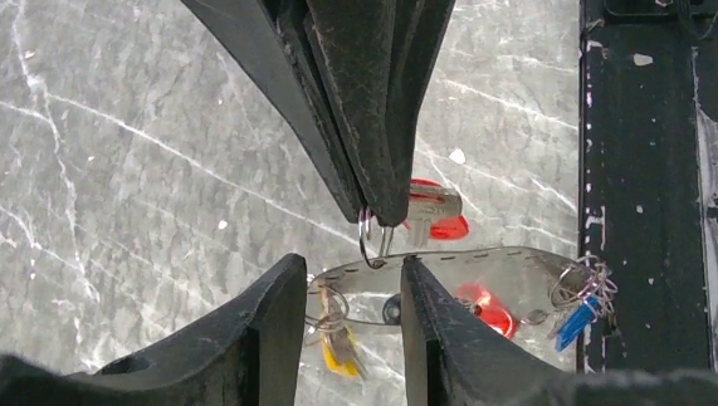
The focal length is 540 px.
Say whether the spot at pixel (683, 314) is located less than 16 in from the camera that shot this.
Yes.
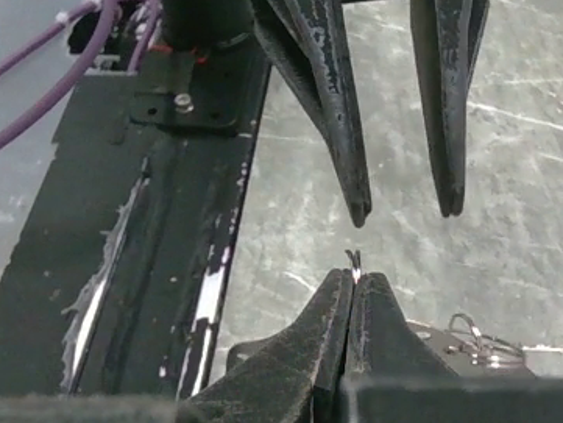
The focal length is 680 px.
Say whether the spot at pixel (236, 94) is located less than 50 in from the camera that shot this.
Yes.
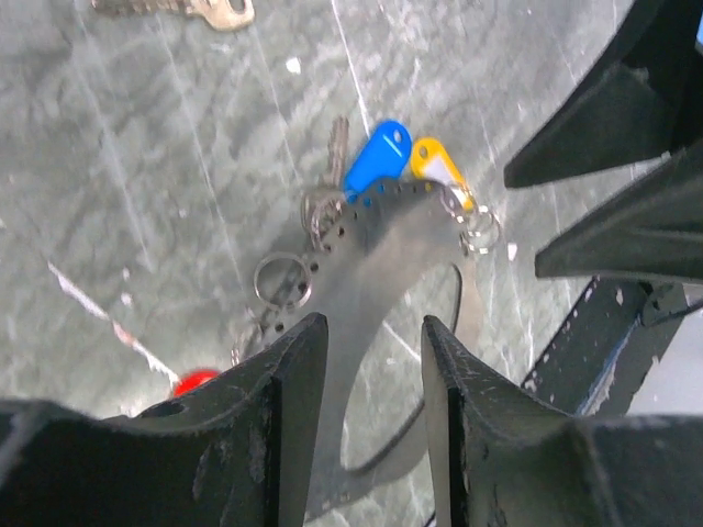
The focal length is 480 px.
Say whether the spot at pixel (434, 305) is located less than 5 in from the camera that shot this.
No.
